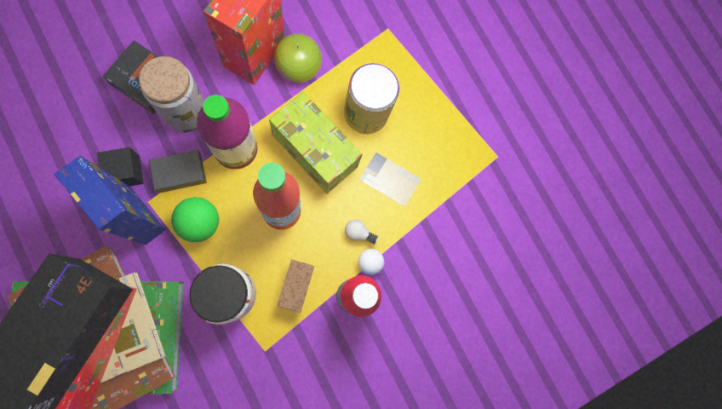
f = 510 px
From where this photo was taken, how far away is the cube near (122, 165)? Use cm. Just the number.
73.3
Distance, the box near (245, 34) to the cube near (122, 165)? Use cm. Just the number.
26.3
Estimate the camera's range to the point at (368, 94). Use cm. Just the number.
72.3
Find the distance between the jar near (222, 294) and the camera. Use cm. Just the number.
66.0
